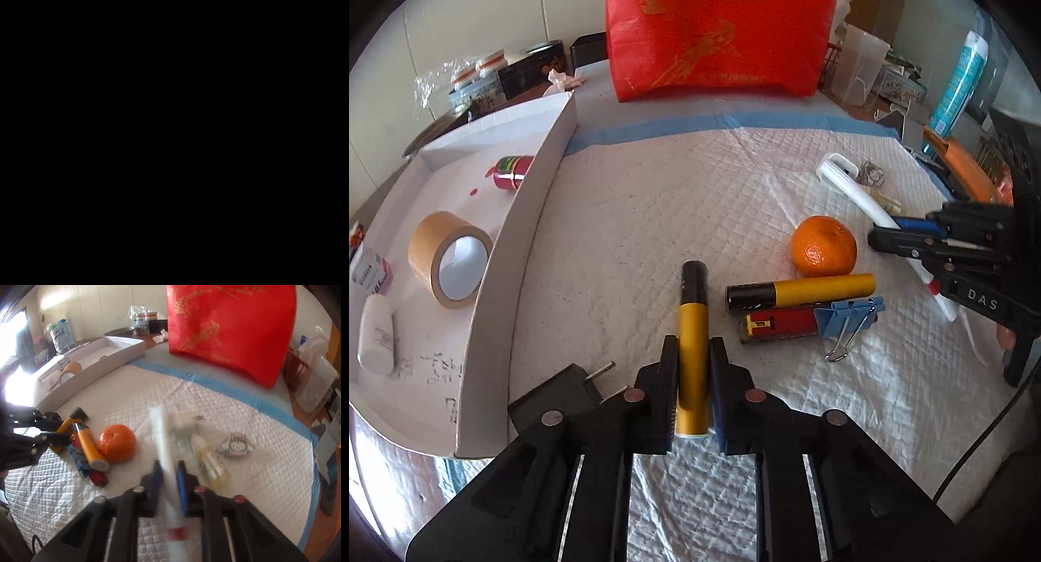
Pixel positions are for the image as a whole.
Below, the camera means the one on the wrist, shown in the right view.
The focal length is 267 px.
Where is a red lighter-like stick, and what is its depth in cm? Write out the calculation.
Pixel: (782, 326)
Edge pixels: (776, 307), (780, 339)
Size in pixels = √((780 - 776)² + (339 - 307)²) = 32 px
True size ≈ 1.5 cm
Depth = focal length · true size / size in pixels = 267 · 1.5 / 32 = 12.5 cm
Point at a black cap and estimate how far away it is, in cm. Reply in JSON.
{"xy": [692, 303], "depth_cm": 12.0}
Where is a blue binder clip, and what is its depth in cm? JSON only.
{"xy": [850, 315], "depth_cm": 10.7}
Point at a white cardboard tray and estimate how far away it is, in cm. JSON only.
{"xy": [521, 208], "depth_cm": 13.0}
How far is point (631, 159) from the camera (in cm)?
19.5
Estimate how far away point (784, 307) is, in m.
0.120
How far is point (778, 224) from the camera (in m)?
0.168
